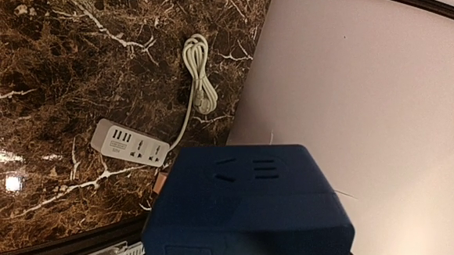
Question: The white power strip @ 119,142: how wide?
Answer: 51 millimetres

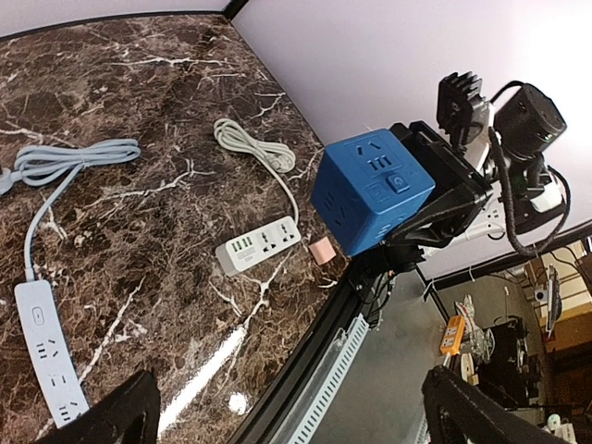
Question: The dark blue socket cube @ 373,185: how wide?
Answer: 77 millimetres

